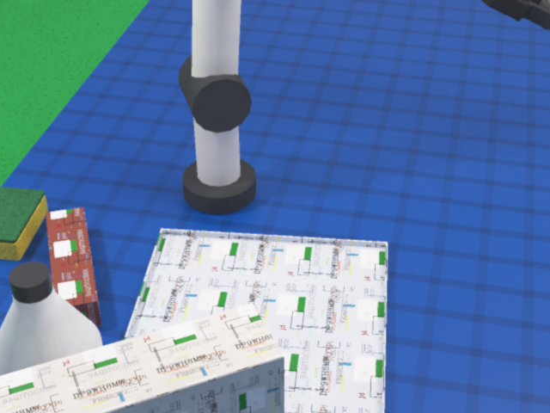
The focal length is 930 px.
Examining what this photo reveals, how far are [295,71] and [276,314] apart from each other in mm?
603

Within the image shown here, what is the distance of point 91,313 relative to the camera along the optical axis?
109.0cm

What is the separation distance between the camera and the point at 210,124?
3.908ft

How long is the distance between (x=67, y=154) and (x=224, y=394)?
82.9cm

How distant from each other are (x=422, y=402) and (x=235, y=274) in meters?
0.30

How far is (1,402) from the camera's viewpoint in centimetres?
61.5

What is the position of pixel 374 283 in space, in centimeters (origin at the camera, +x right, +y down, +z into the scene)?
(12.3, 9.5, 115.4)

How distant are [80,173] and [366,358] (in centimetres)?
53.7

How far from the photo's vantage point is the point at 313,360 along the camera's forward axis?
1050 millimetres

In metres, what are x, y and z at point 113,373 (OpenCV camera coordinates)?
(-0.109, 0.113, 0.633)

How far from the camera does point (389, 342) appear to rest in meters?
1.08

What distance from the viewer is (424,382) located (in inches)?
40.41

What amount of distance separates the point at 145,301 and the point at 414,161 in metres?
0.47

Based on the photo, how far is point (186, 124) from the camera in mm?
1463

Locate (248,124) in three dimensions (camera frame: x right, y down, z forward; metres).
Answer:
(-0.041, -0.128, 1.461)

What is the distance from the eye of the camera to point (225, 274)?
3.840 feet

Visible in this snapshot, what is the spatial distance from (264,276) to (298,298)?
0.06 meters

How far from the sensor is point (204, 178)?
1.27 metres
